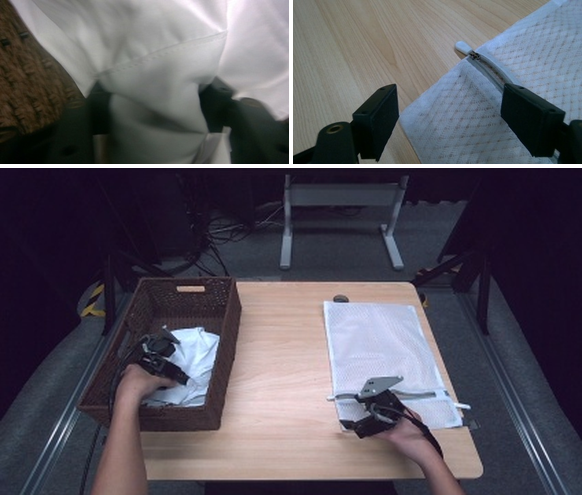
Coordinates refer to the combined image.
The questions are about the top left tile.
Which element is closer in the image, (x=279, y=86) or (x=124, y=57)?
(x=124, y=57)

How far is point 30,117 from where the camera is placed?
0.342ft

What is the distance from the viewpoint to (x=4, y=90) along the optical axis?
0.10 meters

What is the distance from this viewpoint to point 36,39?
93 millimetres

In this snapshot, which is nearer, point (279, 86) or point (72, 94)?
point (72, 94)

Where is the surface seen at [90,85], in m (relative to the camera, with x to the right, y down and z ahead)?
(-0.034, 0.002, 0.093)

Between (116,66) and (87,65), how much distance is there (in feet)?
0.06

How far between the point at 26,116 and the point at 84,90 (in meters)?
0.05

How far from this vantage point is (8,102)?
101 mm

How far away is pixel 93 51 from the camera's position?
0.09 m

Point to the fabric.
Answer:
(153, 99)

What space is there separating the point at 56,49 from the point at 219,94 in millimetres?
97

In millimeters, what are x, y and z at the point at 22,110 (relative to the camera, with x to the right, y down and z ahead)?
(-86, 20, 103)

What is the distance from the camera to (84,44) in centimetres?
9.0

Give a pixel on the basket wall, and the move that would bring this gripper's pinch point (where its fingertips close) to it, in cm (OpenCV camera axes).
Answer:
(31, 89), offset (-8.4, 1.0, -0.5)

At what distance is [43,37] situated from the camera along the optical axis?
0.09 metres

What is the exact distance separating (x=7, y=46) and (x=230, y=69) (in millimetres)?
158

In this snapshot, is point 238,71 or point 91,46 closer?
point 91,46

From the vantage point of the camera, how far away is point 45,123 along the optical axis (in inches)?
4.19
